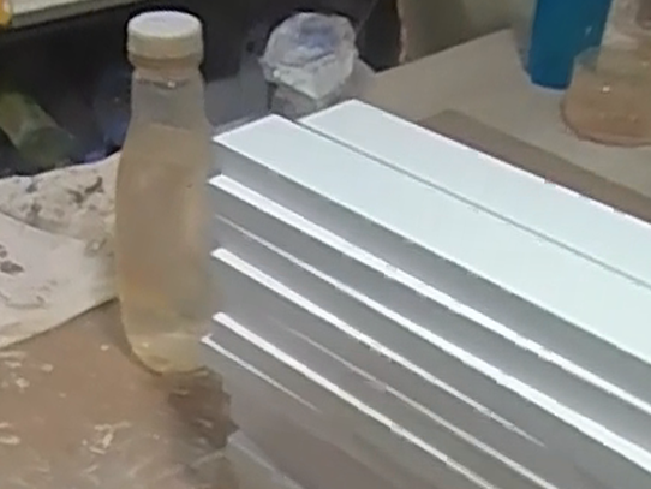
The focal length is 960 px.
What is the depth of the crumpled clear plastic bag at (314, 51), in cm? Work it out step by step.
Opposite edges: (259, 58), (358, 58)
Actual size ≈ 8.7 cm
Apparent size = 358 − 259 = 99 px
Distance from the camera = focal length × actual size / apparent size = 960 × 8.7 / 99 = 84.4 cm
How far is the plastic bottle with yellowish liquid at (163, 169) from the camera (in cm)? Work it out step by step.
Opposite edges: (165, 10), (165, 375)
Actual size ≈ 22.8 cm
Apparent size = 375 − 10 = 365 px
Distance from the camera = focal length × actual size / apparent size = 960 × 22.8 / 365 = 60.0 cm
